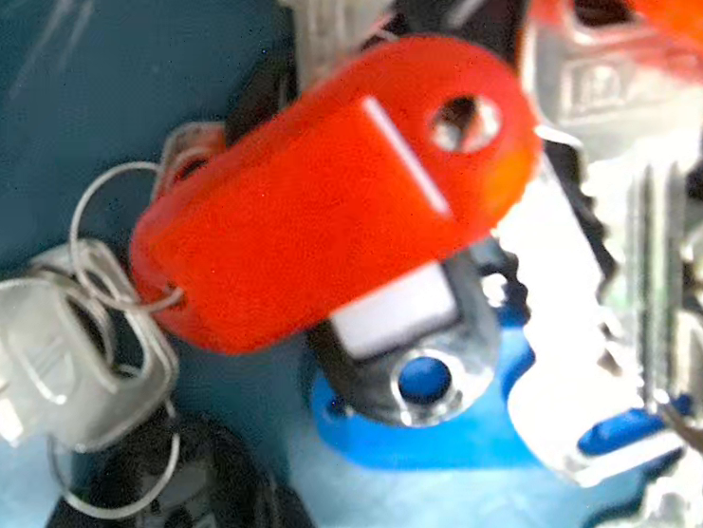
Query: Which has the larger depth value, the surface at (633, 526) or the surface at (193, 525)?
[A] the surface at (633, 526)
[B] the surface at (193, 525)
Result: [A] the surface at (633, 526)
Query: Which is nearest the camera out of the surface at (354, 7) and the surface at (657, 428)?
[A] the surface at (354, 7)
[B] the surface at (657, 428)
Result: [A] the surface at (354, 7)
Query: Could you estimate how far the red tag at (325, 195) is from the camera?
[A] 48.3 centimetres
[B] 6.4 centimetres
[C] 12.6 centimetres
[D] 24.6 centimetres
Result: [B] 6.4 centimetres
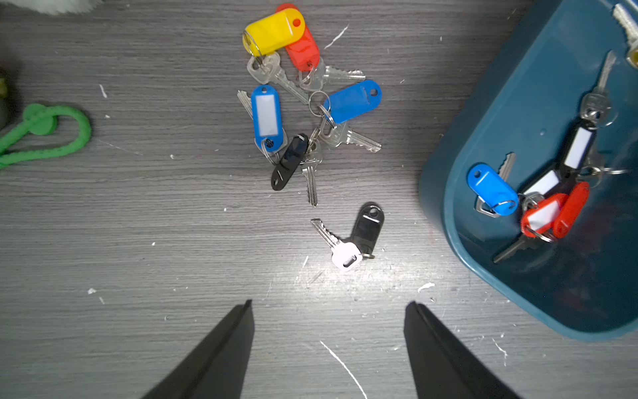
Query: Could you estimate how far the surface at (253, 59) is from the camera?
[A] 17.3 centimetres
[B] 37.9 centimetres
[C] 7.9 centimetres
Result: [A] 17.3 centimetres
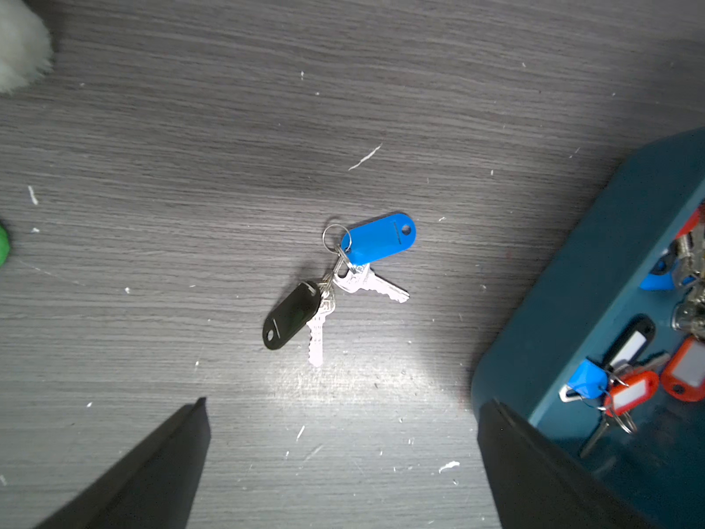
Query: Could you estimate how far the surface at (343, 278) is from the camera?
[A] 18.8 centimetres
[B] 10.3 centimetres
Result: [A] 18.8 centimetres
